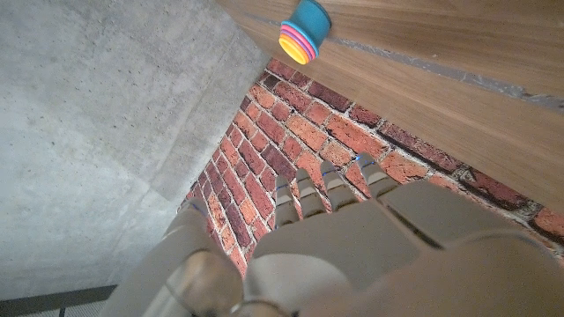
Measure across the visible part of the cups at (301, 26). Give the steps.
Real size ≈ 5.9 cm
Opposite edges: (290, 16), (320, 44)
Size in the image = √((320 - 290)² + (44 - 16)²) = 41 px
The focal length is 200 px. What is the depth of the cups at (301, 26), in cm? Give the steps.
Distance = focal length · real size / size in the image = 200 · 5.9 / 41 = 28.8 cm
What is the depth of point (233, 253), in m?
0.73
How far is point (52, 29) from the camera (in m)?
0.58
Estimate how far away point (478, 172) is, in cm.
38.0
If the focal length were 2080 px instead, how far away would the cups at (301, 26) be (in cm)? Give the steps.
Distance = focal length · real size / size in the image = 2080 · 5.9 / 41 = 299.3 cm
